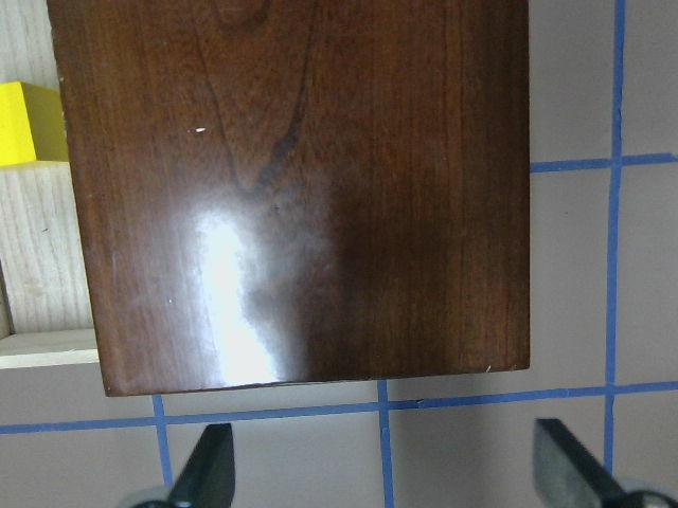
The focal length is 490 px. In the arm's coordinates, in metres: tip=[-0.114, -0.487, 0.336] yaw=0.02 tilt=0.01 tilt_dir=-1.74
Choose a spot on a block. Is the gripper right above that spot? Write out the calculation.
Block: pixel (32, 119)
Going straight down, the gripper lands at: (365, 325)
Gap right in the picture ~ -0.210 m
Gap up in the picture ~ 0.130 m
Picture right, in the arm's axes = (cos(yaw), sin(yaw)) = (cos(0.02), sin(0.02)) = (1.000, 0.020)
Picture up, in the arm's axes = (-sin(yaw), cos(yaw)) = (-0.020, 1.000)
Move = gap right * picture right + gap up * picture up = -0.210 * (1.000, 0.020) + 0.130 * (-0.020, 1.000) = (-0.213, 0.126) m
Goal = tip + move = (-0.114, -0.487) + (-0.213, 0.126) = (-0.327, -0.361) m
Distance to move = sqrt((-0.213)**2 + 0.126**2) = 0.247 m
Lined up (within 0.02 m)? 0.247 >= 0.02, so no
